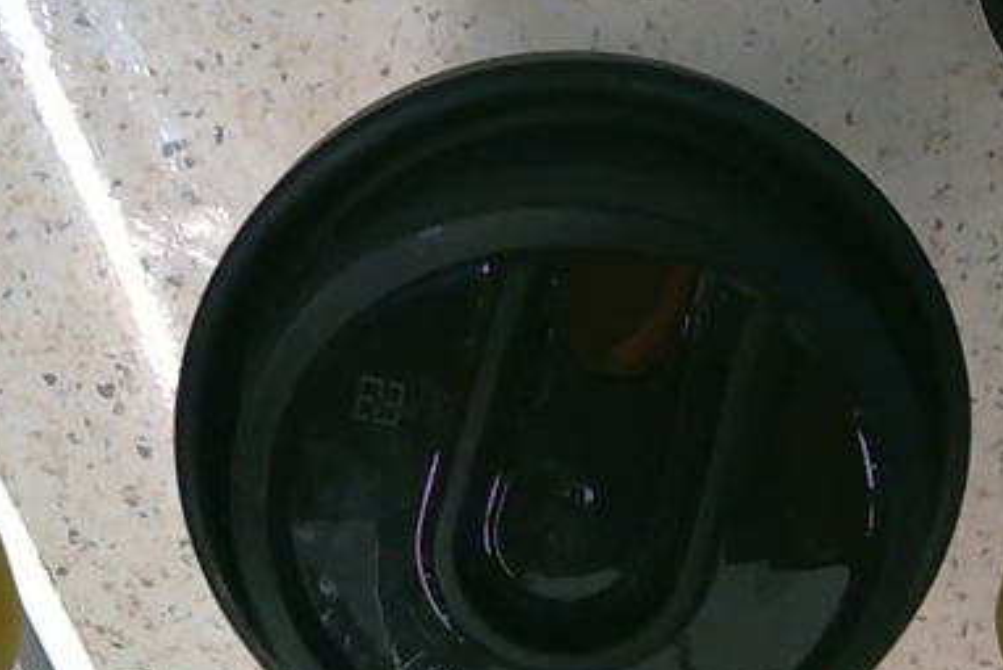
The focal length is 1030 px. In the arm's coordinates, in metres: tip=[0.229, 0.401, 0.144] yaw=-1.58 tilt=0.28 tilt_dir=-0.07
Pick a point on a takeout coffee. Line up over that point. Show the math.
Takeout coffee: at (565, 432)
Where the gripper would land: (502, 508)
Offset right in the image ~ 0.007 m
Offset up in the image ~ 0.008 m
Image right, in the arm's axes = (cos(yaw), sin(yaw)) = (cos(-1.58), sin(-1.58)) = (-0.009, -1.000)
Image up, in the arm's axes = (-sin(yaw), cos(yaw)) = (1.000, -0.009)
Move = offset right * image right + offset up * image up = 0.007 * (-0.009, -1.000) + 0.008 * (1.000, -0.009) = (0.008, -0.007) m
Goal = tip + move = (0.229, 0.401) + (0.008, -0.007) = (0.237, 0.394) m
Length of the move = sqrt(0.008**2 + (-0.007)**2) = 0.011 m
Lined up before the move (within 0.02 m)? 0.011 < 0.02, so yes
